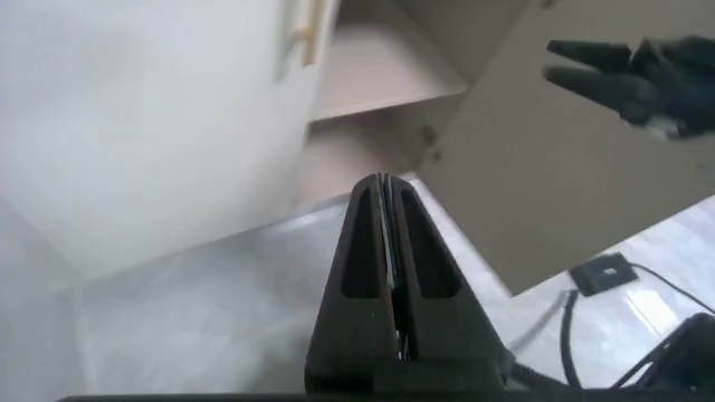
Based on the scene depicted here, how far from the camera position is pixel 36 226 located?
46.9 centimetres

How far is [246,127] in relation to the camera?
510mm

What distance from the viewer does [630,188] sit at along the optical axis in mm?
601

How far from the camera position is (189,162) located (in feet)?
1.681

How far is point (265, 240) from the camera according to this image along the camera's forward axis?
0.899m

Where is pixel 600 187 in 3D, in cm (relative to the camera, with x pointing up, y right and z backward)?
(3.4, 43.5, -64.1)

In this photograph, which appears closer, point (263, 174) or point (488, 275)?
point (263, 174)

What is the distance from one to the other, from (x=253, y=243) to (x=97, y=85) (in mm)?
574

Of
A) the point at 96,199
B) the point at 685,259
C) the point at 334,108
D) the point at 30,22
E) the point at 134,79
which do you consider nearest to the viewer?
the point at 30,22

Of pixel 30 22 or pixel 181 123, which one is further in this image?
pixel 181 123

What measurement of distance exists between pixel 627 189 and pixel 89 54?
757 millimetres

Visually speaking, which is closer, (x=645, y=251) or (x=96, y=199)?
(x=96, y=199)

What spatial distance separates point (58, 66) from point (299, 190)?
1.811ft

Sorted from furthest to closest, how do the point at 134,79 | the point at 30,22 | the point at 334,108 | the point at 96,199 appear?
1. the point at 334,108
2. the point at 96,199
3. the point at 134,79
4. the point at 30,22

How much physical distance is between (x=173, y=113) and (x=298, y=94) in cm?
16.2

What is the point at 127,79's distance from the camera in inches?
14.27

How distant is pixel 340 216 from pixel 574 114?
589 mm

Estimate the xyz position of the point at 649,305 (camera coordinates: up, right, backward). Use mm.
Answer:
(-316, 935, -1145)

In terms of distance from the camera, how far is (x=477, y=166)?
32.60 inches

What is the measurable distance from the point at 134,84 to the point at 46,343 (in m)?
0.434

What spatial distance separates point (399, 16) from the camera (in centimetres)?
81.6

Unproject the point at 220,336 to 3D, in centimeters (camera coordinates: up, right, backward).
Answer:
(-27.5, -28.5, -76.5)

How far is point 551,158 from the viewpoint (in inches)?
27.17
